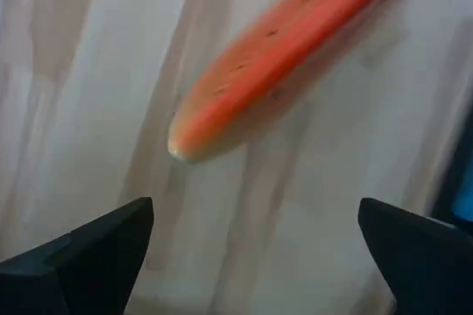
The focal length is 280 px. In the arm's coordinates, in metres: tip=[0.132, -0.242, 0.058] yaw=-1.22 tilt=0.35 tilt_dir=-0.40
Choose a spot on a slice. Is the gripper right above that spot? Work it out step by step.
Slice: pixel (265, 71)
Spot straight below the gripper: (225, 183)
Offset right in the picture ≈ 0.001 m
Offset up in the picture ≈ 0.051 m
Picture right, in the arm's axes = (cos(yaw), sin(yaw)) = (cos(-1.22), sin(-1.22)) = (0.344, -0.939)
Picture up, in the arm's axes = (-sin(yaw), cos(yaw)) = (0.939, 0.344)
Move = offset right * picture right + offset up * picture up = 0.001 * (0.344, -0.939) + 0.051 * (0.939, 0.344) = (0.048, 0.017) m
Goal = tip + move = (0.132, -0.242) + (0.048, 0.017) = (0.180, -0.225) m
Distance to move = sqrt(0.048^2 + 0.017^2) = 0.051 m
Lined up (within 0.02 m)? 0.051 >= 0.02, so no
